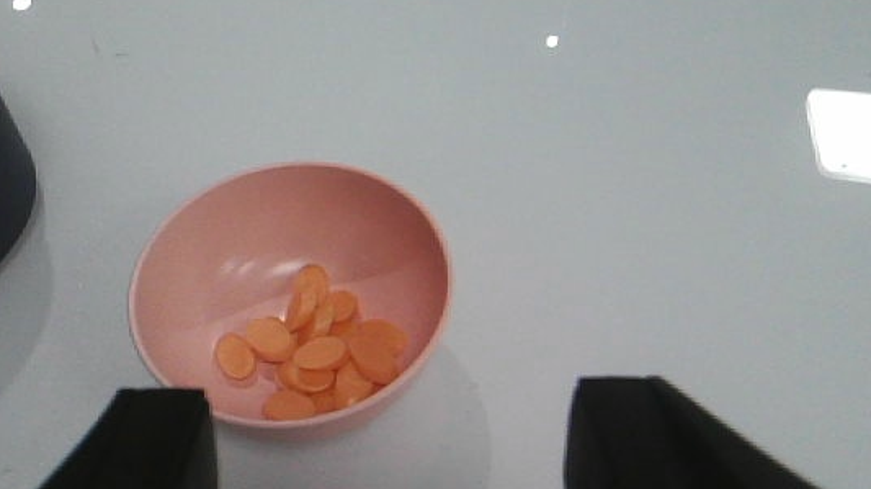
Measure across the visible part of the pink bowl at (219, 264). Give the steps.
Actual size ≈ 13.3 cm
Opposite edges: (129, 298), (450, 298)
Size in pixels = 450 − 129 = 321 px
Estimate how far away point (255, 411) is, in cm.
35.0
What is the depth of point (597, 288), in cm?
39.7
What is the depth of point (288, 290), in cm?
39.0
